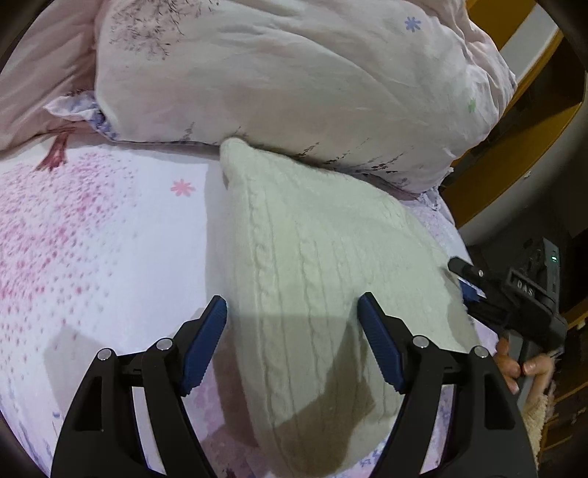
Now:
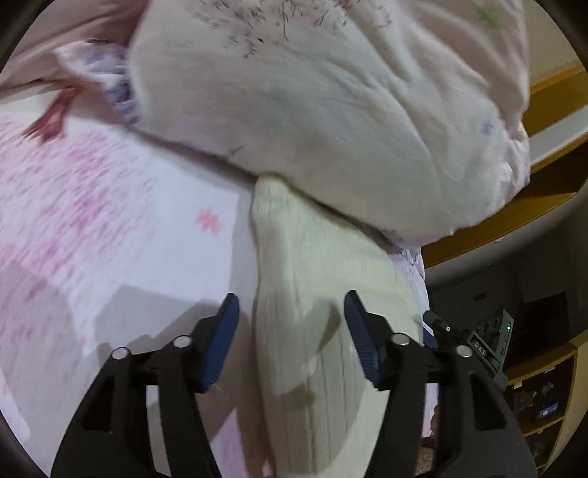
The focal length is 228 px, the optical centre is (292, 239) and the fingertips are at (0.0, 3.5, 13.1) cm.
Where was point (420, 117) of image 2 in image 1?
[324, 36]
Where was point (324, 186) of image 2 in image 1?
[278, 133]
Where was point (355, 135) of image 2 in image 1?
[270, 74]
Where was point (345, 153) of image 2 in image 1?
[270, 91]
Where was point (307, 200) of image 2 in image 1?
[274, 154]
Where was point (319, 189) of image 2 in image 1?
[276, 137]
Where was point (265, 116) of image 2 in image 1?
[194, 91]
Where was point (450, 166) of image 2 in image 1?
[390, 71]
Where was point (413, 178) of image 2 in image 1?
[355, 94]
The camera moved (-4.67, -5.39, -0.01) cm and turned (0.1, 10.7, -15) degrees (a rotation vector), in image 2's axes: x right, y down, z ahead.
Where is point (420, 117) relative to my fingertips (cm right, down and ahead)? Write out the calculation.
In image 1: (324, 36)
Lens distortion: significant, but it mostly cancels in the depth
Without the rotation = (324, 36) rotated by (-0.1, -10.7, 15) degrees = (331, 52)
Disparity in x = 331 - 420 = -89 px
Pixels from centre = 331 - 292 = 39 px
Depth = (focal length * move right - pixels from centre * move ahead) / disparity = (228 * (-4.67) - 39 * (-0.01)) / (-89) = (-1064.76 - (-0.39)) / (-89) = -1064.37 / (-89) = 12.0 cm
Right of the camera ~ 8.7 cm
Down from the camera ~ -8.4 cm
Offset = (right, down, depth) - fingertips = (8.7, -8.4, 12.0) - (0.0, 3.5, 13.1) = (8.7, -11.9, -1.1) cm
Between the fingers? no
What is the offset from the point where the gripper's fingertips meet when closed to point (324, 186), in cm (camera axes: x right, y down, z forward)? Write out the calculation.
In image 1: (278, 133)
Lens distortion: small
Without the rotation = (278, 133) rotated by (-0.1, -10.7, 15) degrees = (264, 126)
Disparity in x = 264 - 324 = -60 px
Pixels from centre = 264 - 292 = -28 px
Depth = (focal length * move right - pixels from centre * move ahead) / disparity = (228 * (-4.67) - (-28) * (-0.01)) / (-60) = (-1064.76 - 0.28) / (-60) = -1065.04 / (-60) = 17.8 cm
Right of the camera = (x - centre x) * depth / focal length = (324 - 292) * 17.8 / 228 = 2.5 cm
Down from the camera = (y - centre y) * depth / focal length = (186 - 239) * 17.8 / 228 = -4.1 cm
Offset = (right, down, depth) - fingertips = (2.5, -4.1, 17.8) - (0.0, 3.5, 13.1) = (2.5, -7.6, 4.7) cm
Between the fingers? no
